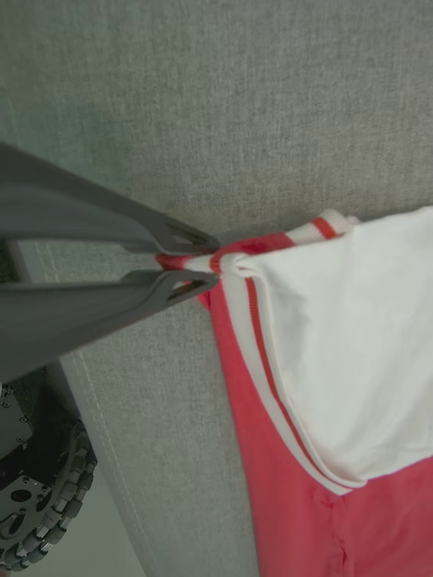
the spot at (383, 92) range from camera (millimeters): 92
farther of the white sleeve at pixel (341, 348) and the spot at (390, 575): spot at (390, 575)
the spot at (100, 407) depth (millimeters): 147
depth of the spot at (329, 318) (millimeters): 123
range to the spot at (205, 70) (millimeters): 86
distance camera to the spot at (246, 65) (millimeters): 85
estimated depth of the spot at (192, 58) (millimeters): 84
